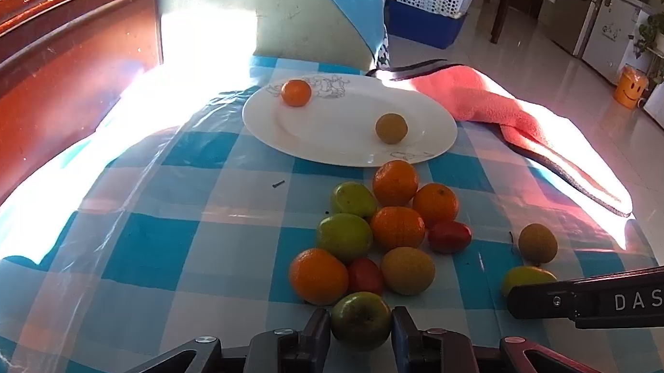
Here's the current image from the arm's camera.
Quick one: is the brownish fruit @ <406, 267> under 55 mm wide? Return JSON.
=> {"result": true}
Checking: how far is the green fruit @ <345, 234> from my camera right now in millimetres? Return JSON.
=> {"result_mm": 203}
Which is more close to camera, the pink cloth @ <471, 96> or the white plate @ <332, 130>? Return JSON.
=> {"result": "white plate"}
